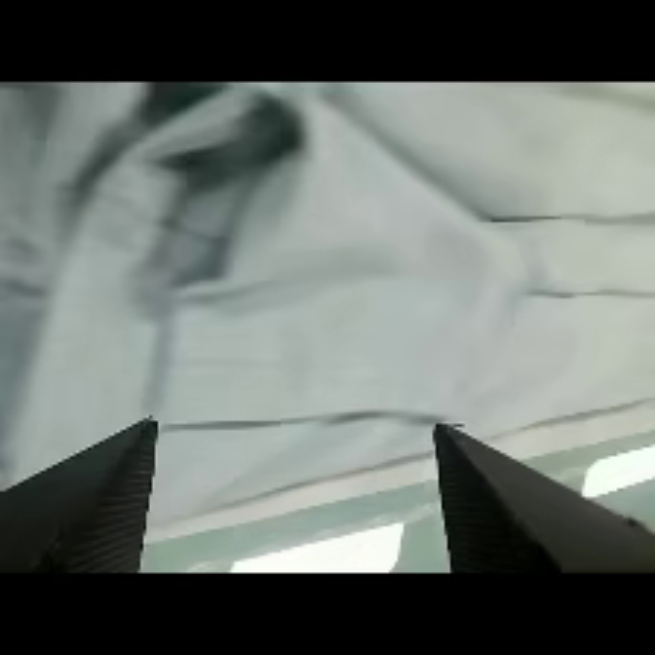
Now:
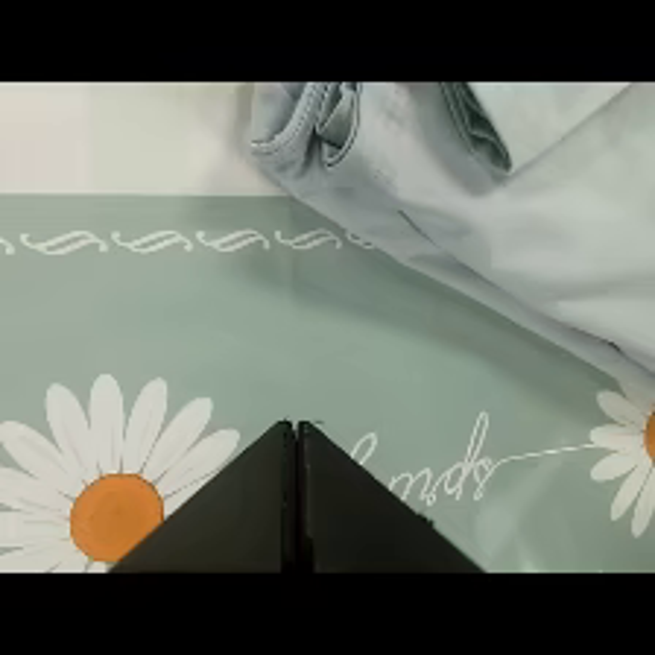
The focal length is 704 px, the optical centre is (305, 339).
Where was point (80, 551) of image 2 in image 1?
out of view
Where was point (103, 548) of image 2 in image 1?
out of view
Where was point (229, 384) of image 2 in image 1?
out of view
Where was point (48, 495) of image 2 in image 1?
out of view
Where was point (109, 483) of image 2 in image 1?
out of view
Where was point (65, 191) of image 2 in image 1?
[198, 532]
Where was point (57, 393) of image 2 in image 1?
out of view
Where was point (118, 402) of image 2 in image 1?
out of view
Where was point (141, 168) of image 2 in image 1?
[258, 499]
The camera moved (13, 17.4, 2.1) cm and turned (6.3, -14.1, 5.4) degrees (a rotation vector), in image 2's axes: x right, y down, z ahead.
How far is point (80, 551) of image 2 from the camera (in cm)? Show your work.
Match in image 1: out of view, so can't triangulate
Depth by eye ≈ 28.1 cm
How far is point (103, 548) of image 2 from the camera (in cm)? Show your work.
Match in image 1: out of view, so can't triangulate
Depth by eye ≈ 28.5 cm
